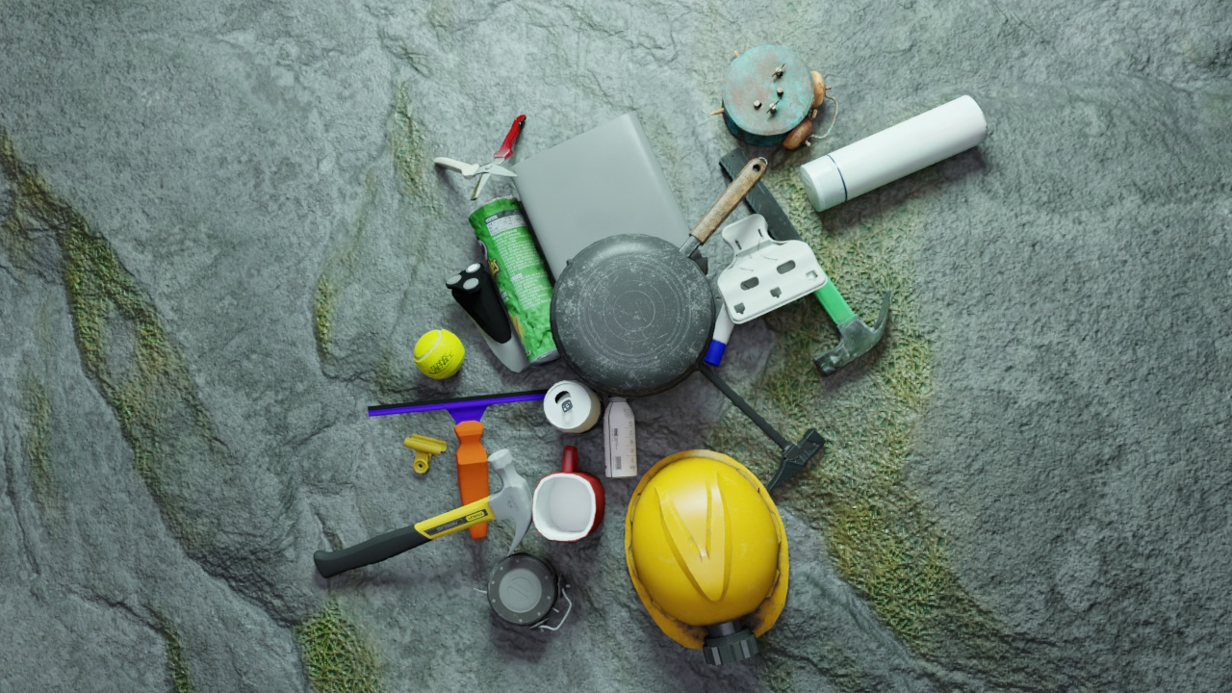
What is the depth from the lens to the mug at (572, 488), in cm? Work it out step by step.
Edge pixels: (568, 445), (568, 541)
Physical size across the view ≈ 12.2 cm
Size in the image = 541 - 445 = 96 px
Focal length ≈ 880 px
Depth = focal length * physical size / size in the image = 880 * 12.2 / 96 = 111.8 cm
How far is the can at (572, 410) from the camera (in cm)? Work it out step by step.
Edge pixels: (543, 407), (601, 407)
Physical size across the view ≈ 7.4 cm
Size in the image = 601 - 543 = 58 px
Depth = focal length * physical size / size in the image = 880 * 7.4 / 58 = 112.3 cm
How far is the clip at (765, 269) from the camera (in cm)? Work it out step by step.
Edge pixels: (718, 290), (811, 247)
Physical size across the view ≈ 12.9 cm
Size in the image = sqrt((811 - 718)^2 + (290 - 247)^2) = 102 px
Depth = focal length * physical size / size in the image = 880 * 12.9 / 102 = 111.3 cm
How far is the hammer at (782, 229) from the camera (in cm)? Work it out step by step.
Edge pixels: (738, 148), (841, 367)
Physical size across the view ≈ 31.7 cm
Size in the image = sqrt((841 - 738)^2 + (367 - 148)^2) = 242 px
Depth = focal length * physical size / size in the image = 880 * 31.7 / 242 = 115.3 cm
